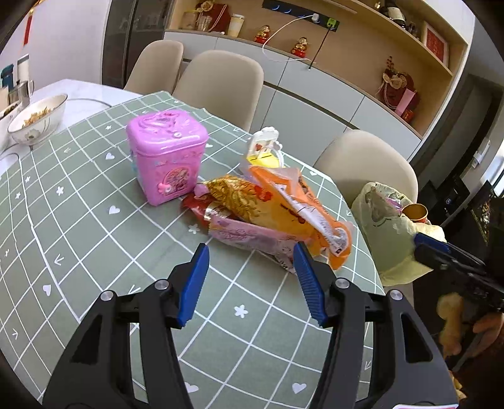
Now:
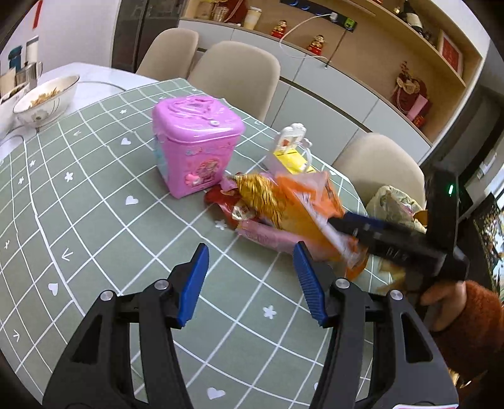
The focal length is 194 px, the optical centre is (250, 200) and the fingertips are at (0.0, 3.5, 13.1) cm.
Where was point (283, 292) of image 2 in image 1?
[254, 292]
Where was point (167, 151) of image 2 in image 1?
[139, 163]
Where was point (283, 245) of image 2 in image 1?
[257, 244]
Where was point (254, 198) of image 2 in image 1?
[225, 199]
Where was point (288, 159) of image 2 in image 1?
[262, 163]
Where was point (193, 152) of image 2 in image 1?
[159, 163]
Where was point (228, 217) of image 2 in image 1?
[201, 221]
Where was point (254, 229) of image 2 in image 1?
[226, 229]
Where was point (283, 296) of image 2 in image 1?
[254, 296]
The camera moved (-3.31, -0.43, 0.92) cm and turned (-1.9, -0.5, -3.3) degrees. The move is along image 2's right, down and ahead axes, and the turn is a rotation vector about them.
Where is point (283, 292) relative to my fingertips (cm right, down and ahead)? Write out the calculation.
Match in image 1: (254, 292)
Lens distortion: too large to triangulate
Depth by eye ≈ 18.5 cm
Right of the camera ≈ 3.5 cm
Down from the camera ≈ 9.7 cm
Offset = (right, down, depth) − fingertips = (3.5, 9.7, 18.5) − (0.0, 3.5, 13.1) = (3.5, 6.2, 5.4) cm
Would closing now pinch that exact spot? no
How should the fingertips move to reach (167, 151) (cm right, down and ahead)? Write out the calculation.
Match in image 1: (139, 163)
Lens distortion: too large to triangulate
Depth by eye ≈ 16.3 cm
Right of the camera ≈ -7.6 cm
Down from the camera ≈ -4.6 cm
Offset = (right, down, depth) − fingertips = (-7.6, -4.6, 16.3) − (0.0, 3.5, 13.1) = (-7.6, -8.1, 3.2) cm
Would closing now pinch that exact spot? no
